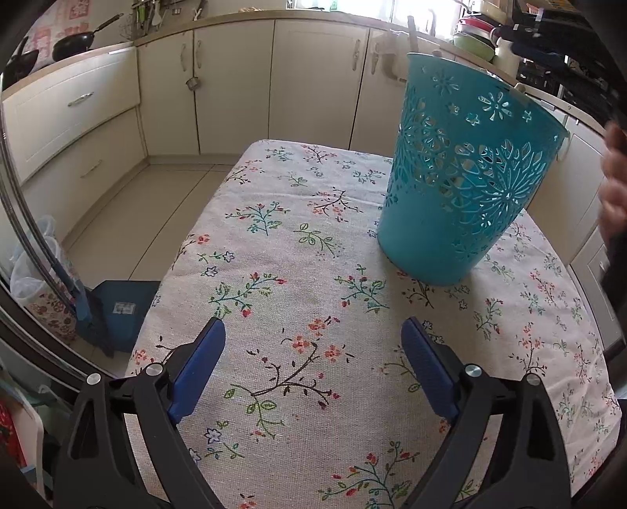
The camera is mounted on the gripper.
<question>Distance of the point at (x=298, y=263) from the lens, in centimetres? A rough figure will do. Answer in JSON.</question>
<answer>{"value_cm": 18}</answer>
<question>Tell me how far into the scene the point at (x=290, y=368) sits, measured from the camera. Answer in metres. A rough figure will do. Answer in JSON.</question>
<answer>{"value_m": 0.13}</answer>
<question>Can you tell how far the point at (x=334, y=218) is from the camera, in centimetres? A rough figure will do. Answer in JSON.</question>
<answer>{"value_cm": 22}</answer>
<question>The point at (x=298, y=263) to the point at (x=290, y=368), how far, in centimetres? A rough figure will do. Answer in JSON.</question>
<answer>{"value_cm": 8}</answer>
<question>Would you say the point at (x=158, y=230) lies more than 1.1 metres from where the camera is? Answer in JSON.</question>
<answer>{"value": false}</answer>
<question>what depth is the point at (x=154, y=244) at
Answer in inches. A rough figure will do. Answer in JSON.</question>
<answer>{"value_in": 29}</answer>
